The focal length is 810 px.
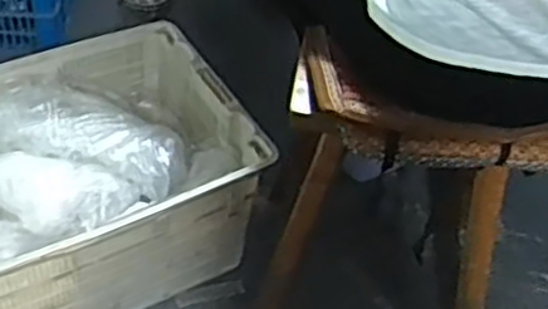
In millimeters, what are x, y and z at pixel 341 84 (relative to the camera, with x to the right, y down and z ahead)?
(97, -100, 1171)

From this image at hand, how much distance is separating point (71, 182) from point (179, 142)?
0.21 metres

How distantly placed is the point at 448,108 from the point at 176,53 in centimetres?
57.5

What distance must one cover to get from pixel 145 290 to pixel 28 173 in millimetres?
303

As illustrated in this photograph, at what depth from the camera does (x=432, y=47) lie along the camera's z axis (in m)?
1.06

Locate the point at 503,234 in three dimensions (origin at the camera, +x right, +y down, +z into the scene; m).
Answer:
(0.476, 0.166, 1.685)

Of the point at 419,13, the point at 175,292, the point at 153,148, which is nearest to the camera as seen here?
the point at 419,13

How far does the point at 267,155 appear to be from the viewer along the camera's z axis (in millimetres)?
1397

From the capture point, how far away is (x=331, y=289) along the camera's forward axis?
1540mm

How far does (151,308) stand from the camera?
4.854 feet

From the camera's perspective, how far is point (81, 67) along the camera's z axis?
62.87 inches

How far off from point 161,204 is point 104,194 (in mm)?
97

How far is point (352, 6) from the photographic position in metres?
1.21

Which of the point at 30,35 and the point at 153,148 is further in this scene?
the point at 30,35

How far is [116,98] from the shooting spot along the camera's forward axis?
5.069ft

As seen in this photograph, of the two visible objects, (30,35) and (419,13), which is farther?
(30,35)

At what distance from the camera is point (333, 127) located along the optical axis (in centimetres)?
116.0

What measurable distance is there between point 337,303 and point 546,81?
2.127ft

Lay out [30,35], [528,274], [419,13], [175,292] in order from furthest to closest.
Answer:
1. [30,35]
2. [528,274]
3. [175,292]
4. [419,13]

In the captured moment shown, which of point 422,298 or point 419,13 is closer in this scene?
point 419,13

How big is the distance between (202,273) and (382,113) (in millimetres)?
562

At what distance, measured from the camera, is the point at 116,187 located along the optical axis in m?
1.33

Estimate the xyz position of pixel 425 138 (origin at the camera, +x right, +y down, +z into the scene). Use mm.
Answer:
(213, -22, 1145)
